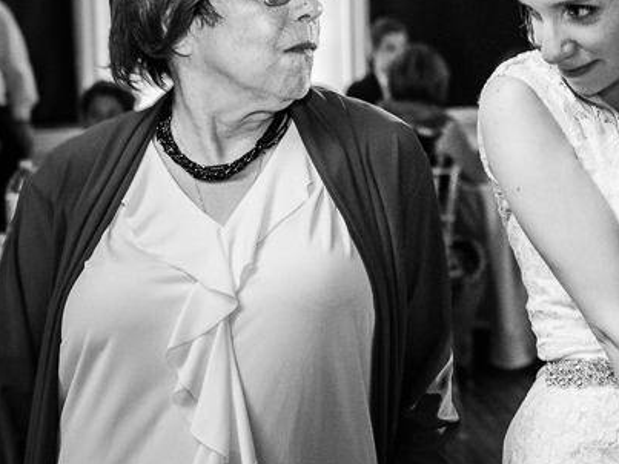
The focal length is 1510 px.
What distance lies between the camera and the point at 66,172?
1664mm

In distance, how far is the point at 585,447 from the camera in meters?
1.76

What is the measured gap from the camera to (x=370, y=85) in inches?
291

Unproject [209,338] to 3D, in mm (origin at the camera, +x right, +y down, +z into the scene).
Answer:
(-103, 111, 1586)

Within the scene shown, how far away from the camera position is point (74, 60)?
8.96 meters

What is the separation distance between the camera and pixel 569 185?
1.66 meters

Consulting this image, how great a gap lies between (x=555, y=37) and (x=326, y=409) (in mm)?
486

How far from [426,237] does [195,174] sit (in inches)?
10.4

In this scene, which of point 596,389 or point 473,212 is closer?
point 596,389

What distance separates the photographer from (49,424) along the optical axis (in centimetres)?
160

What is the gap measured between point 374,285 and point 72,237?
32 cm

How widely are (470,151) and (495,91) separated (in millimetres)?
4962

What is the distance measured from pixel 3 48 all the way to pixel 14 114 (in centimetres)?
43

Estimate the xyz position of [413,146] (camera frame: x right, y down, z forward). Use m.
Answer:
(0.12, -0.10, 1.70)

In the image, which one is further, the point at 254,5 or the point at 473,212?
the point at 473,212

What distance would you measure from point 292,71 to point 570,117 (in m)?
0.34

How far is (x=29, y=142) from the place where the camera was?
7247mm

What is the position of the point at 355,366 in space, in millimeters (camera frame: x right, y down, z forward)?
(49, 144, 1615)

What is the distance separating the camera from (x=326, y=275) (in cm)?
160

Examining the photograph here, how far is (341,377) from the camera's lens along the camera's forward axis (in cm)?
161

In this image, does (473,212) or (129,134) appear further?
(473,212)
